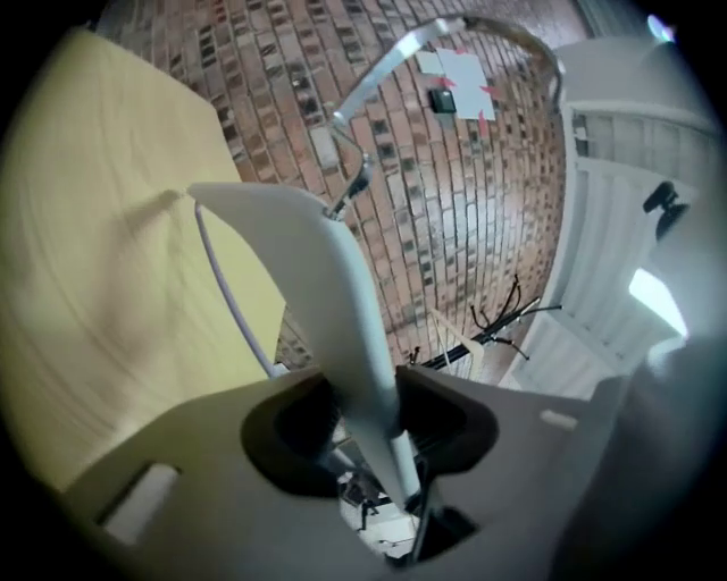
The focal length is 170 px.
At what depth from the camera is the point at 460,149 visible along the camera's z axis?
1.499 feet

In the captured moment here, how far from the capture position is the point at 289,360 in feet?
2.514

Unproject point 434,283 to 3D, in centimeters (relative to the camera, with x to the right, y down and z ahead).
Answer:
(30.5, -1.9, 72.7)

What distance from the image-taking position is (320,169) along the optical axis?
0.420 meters

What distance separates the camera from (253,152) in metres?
0.346

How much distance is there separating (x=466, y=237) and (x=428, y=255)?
0.195 meters

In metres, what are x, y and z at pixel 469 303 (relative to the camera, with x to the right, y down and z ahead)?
(0.581, 0.091, 0.867)

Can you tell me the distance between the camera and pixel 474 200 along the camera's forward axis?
1.864 feet

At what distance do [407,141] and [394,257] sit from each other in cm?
39.3

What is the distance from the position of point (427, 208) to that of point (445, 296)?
0.441 meters

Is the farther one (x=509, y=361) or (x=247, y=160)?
(x=509, y=361)

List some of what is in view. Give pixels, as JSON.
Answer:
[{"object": "hanger", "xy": [317, 261]}]

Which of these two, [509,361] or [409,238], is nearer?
[409,238]

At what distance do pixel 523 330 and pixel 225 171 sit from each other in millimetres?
2311

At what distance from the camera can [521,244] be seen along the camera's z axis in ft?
2.465

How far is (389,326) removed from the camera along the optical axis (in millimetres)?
797

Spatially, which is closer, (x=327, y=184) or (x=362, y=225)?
(x=327, y=184)

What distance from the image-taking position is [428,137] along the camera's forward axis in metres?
0.425
